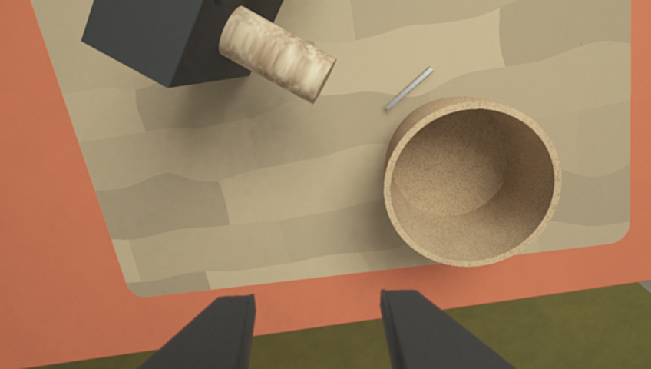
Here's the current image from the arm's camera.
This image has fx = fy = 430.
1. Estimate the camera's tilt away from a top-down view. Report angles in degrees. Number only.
17
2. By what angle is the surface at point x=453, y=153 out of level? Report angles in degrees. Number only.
0
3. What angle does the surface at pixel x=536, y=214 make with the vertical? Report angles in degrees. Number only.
0
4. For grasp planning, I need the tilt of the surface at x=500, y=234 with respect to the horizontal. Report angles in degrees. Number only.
89
